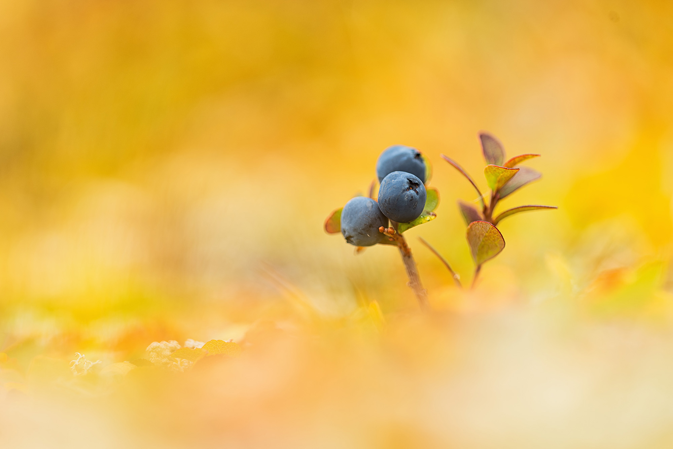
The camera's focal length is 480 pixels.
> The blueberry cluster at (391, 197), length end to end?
Estimated 0.019 m.
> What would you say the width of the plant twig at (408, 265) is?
I'd say 0.002 m.
